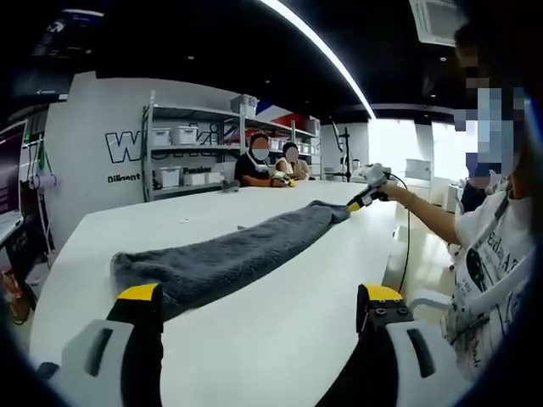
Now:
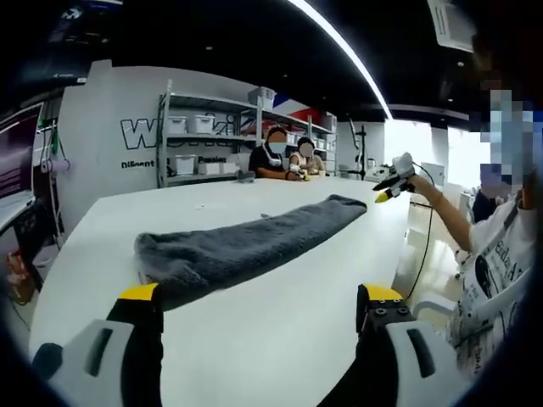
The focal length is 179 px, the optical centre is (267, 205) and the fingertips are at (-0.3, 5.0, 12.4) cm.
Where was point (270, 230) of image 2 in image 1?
[245, 243]
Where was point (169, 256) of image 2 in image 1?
[142, 276]
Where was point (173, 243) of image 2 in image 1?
[147, 262]
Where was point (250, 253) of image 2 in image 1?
[221, 269]
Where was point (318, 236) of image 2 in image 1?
[295, 246]
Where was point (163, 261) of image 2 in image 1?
[136, 281]
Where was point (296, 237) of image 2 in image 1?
[270, 250]
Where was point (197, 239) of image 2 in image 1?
[170, 257]
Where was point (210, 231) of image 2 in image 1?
[184, 247]
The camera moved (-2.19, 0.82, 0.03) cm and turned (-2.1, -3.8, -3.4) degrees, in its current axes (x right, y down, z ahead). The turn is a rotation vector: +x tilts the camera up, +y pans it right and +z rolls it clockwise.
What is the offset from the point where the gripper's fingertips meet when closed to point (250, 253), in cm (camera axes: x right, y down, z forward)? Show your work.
Match in image 1: (221, 269)
Lens distortion: too large to triangulate
Depth by eye ~ 25.9 cm
Right of the camera ~ -2.5 cm
Down from the camera ~ 7.1 cm
Offset = (right, down, depth) - fingertips = (-2.5, 7.1, 25.9) - (-0.3, 5.0, 12.4) = (-2.2, 2.1, 13.5) cm
Between the fingers? no
